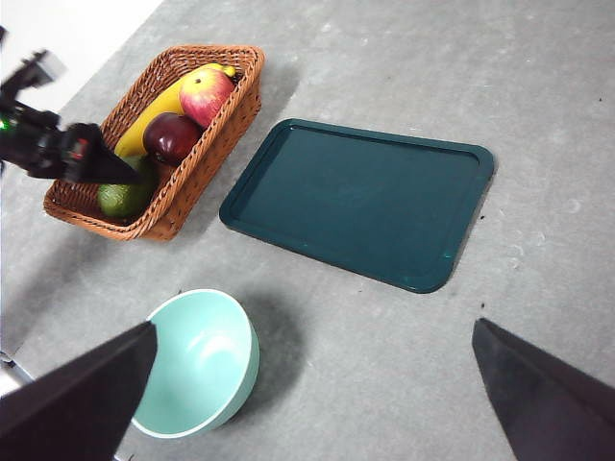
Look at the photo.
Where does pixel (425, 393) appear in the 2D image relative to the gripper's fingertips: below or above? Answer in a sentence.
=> Pixel (425, 393) appears below the gripper's fingertips in the 2D image.
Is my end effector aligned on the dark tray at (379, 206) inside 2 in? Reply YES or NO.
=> NO
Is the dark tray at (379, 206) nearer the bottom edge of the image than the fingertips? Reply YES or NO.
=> NO.
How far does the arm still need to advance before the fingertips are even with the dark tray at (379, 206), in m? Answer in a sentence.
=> Along the tool axis, the dark tray at (379, 206) sits beyond the tool tip by 0.309 m.
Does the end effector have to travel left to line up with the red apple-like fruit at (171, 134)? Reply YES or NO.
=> YES
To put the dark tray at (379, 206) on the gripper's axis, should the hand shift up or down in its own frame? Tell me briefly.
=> The gripper should go down.
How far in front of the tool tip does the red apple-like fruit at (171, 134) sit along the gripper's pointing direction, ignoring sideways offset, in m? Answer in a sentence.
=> Counting only the direction the gripper points, the red apple-like fruit at (171, 134) is ahead of the jaw tips by 0.412 m.
